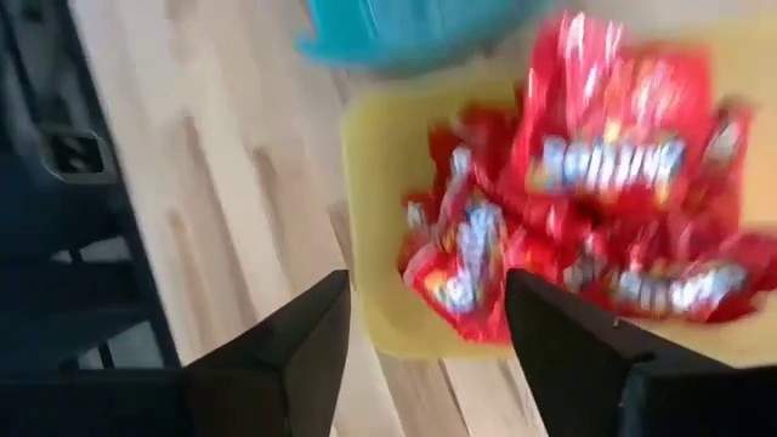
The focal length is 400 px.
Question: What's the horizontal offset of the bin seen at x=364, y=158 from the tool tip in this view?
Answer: left 30mm

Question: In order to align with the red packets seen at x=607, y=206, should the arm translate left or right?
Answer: right

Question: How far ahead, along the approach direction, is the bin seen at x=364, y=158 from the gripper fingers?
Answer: approx. 147mm

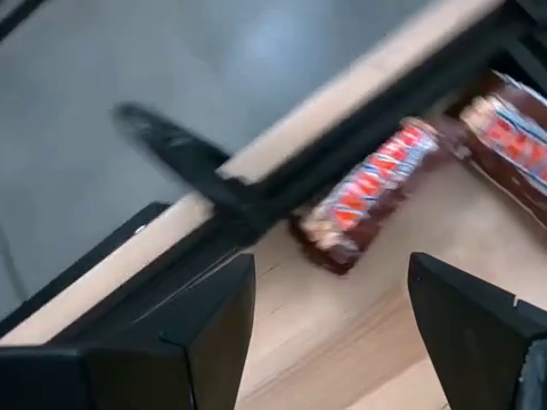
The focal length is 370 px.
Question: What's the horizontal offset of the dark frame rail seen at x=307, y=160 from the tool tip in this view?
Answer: left 8mm

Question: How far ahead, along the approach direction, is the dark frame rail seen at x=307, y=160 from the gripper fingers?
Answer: approx. 77mm

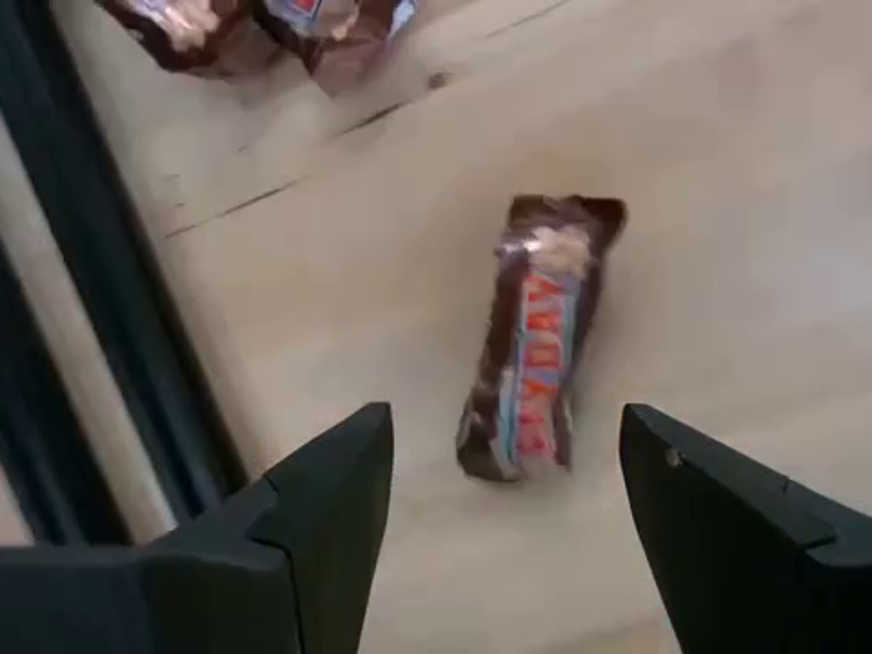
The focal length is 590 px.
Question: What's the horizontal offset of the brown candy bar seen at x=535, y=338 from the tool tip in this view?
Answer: right 11mm

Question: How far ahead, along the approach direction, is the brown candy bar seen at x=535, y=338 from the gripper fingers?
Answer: approx. 58mm

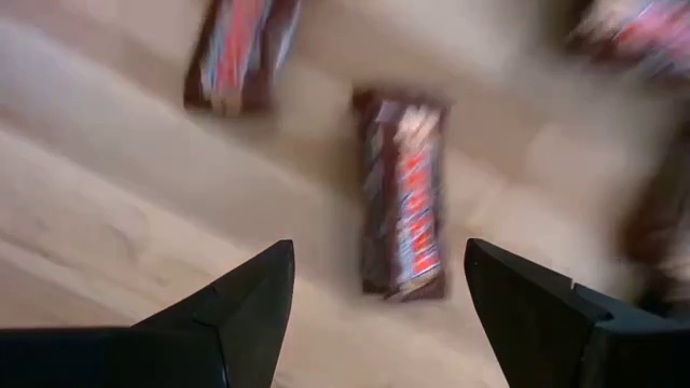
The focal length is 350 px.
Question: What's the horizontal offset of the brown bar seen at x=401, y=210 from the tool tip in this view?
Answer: right 10mm

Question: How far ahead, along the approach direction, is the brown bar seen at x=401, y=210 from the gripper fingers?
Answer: approx. 40mm

